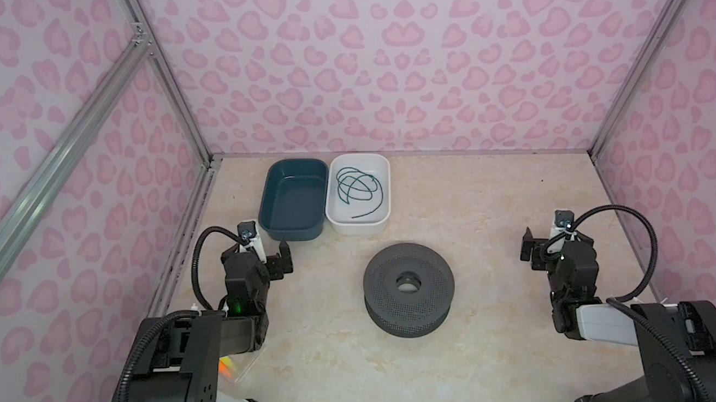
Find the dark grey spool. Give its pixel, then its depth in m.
(408, 287), 0.948 m
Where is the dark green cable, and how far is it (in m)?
(352, 183), 1.150 m
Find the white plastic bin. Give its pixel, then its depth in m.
(358, 190), 1.095 m
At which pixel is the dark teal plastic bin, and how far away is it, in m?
(296, 194), 1.141 m
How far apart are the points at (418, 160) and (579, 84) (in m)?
0.478
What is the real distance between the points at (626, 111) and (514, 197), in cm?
38.3
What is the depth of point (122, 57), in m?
0.881
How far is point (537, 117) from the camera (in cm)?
117.4
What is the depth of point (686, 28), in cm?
90.7
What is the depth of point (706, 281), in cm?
86.5
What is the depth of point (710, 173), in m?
0.858
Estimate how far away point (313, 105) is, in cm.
113.0
